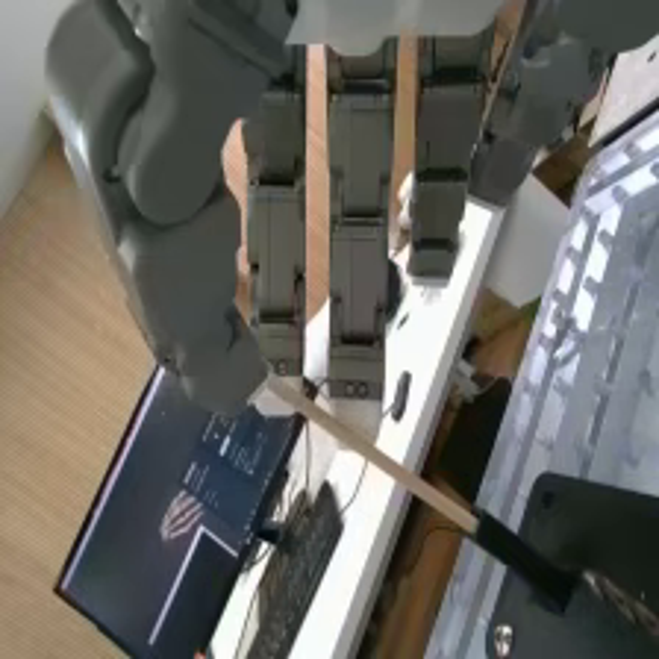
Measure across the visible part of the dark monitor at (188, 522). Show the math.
Real size ≈ 32.4 cm
Edge pixels: (105, 484), (249, 551)
Apparent size = √((249 - 105)² + (551 - 484)²) = 159 px
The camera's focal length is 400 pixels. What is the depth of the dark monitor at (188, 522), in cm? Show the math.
Distance from the camera = focal length × real size / apparent size = 400 × 32.4 / 159 = 81.5 cm
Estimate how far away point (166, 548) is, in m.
0.836
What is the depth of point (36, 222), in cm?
243.7
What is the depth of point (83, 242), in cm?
248.7
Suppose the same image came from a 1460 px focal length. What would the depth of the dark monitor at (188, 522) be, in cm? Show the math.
Distance from the camera = focal length × real size / apparent size = 1460 × 32.4 / 159 = 297.5 cm
